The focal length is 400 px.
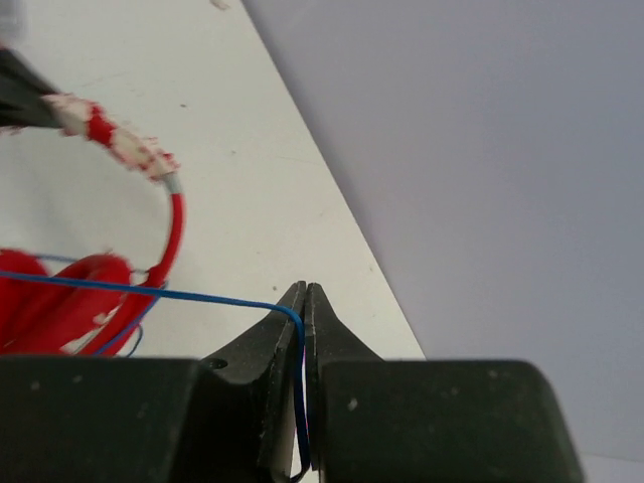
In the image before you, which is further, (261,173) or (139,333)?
(261,173)

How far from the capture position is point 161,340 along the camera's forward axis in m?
0.449

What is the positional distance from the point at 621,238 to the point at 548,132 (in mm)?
152

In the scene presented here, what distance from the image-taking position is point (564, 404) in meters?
0.593

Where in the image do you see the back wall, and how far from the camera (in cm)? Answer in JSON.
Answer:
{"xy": [483, 151], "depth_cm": 52.0}

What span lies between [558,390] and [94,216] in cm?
68.1

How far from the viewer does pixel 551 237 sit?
0.510m

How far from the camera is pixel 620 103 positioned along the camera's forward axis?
411 mm

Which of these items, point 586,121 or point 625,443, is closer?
point 586,121

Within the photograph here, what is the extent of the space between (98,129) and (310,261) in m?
0.400

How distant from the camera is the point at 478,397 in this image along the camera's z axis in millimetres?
31

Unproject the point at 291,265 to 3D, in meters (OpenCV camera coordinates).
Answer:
(-0.046, 0.026, 0.591)

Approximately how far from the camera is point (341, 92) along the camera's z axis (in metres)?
0.626

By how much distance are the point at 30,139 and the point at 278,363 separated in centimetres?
47.9

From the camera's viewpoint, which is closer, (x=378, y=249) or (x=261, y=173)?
(x=261, y=173)

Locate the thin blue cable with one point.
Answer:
(197,297)

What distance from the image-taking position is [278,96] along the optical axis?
0.663 meters

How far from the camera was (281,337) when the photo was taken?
3.56 inches

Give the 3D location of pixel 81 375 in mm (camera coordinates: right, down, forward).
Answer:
(-20, 11, 33)
